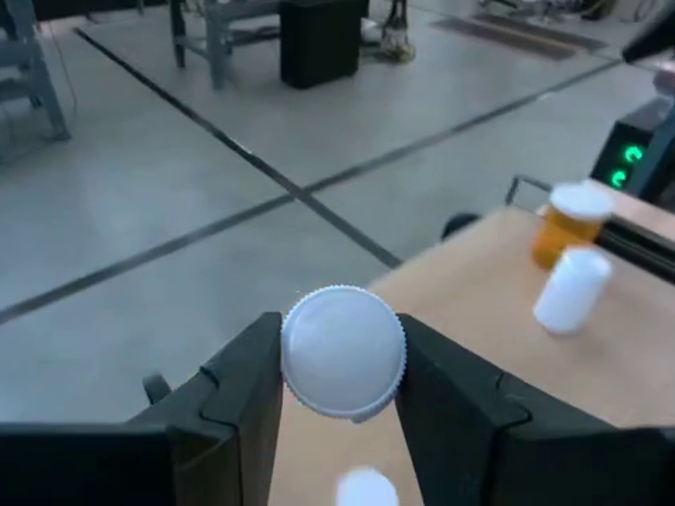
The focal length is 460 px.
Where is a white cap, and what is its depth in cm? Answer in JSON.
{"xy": [342, 331], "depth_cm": 9.1}
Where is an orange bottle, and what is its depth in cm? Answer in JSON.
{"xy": [578, 210], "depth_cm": 36.8}
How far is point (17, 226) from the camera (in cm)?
208.6
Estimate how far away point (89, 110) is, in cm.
307.0
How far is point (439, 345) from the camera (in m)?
0.087
